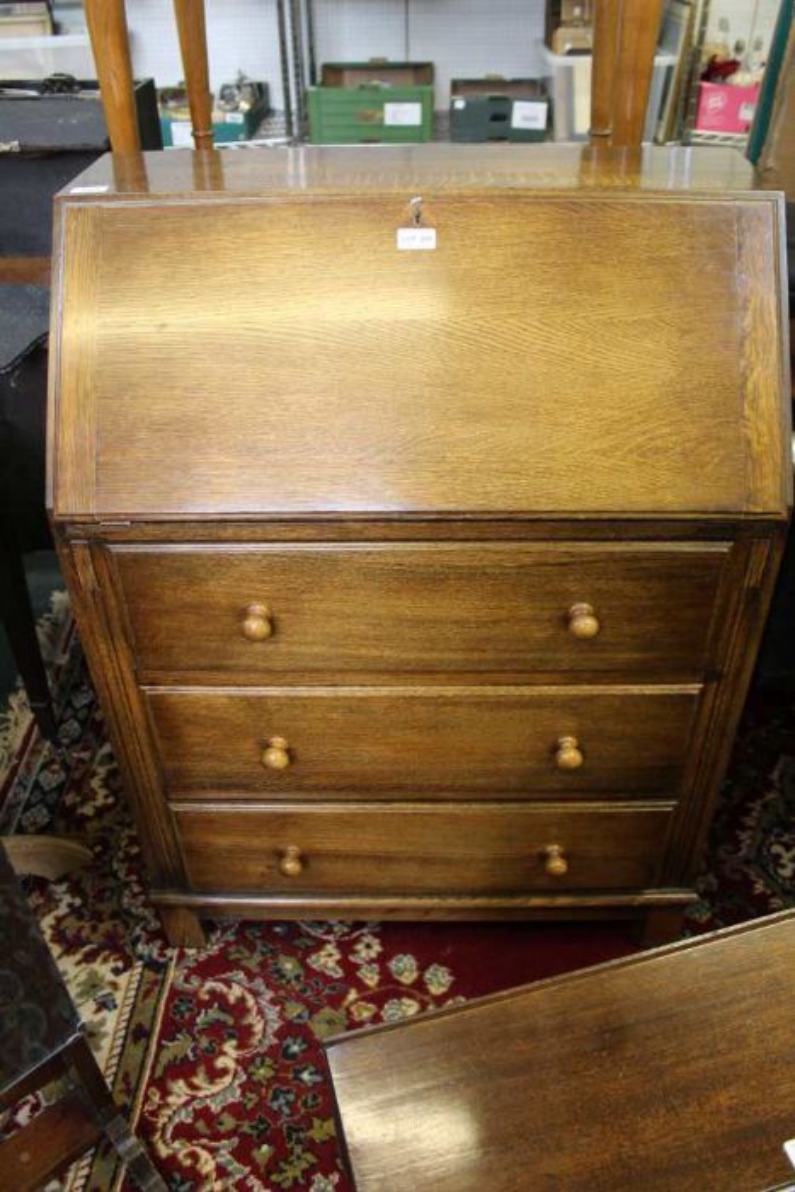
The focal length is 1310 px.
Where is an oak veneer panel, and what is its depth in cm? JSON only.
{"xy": [417, 358], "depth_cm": 136.8}
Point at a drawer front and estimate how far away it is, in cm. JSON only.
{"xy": [419, 610], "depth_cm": 142.4}
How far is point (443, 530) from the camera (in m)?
1.369
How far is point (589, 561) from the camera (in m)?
1.389
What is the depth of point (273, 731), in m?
1.532
